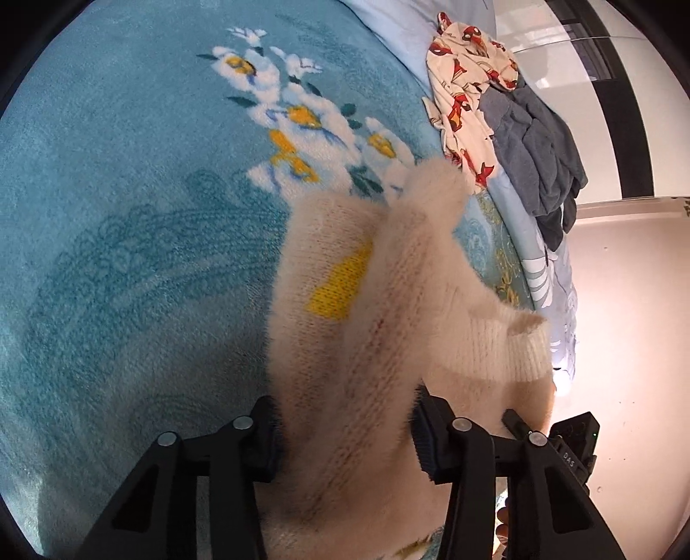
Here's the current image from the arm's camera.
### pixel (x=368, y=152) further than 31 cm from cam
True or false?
False.

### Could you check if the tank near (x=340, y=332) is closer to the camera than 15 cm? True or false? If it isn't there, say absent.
absent

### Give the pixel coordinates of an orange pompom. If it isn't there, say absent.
absent

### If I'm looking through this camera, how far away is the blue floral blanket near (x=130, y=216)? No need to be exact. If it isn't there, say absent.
Approx. 9 cm.

